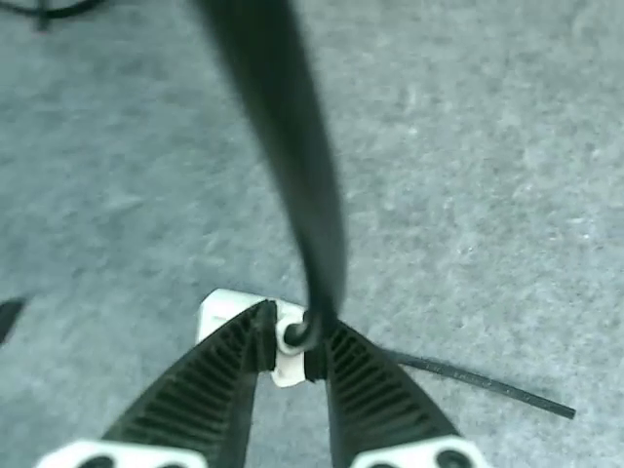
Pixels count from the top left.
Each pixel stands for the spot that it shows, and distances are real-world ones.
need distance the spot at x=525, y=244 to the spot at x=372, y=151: 83 millimetres
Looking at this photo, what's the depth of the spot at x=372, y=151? 206 millimetres
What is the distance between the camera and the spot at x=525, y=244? 205 millimetres
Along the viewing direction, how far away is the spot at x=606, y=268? 202 millimetres
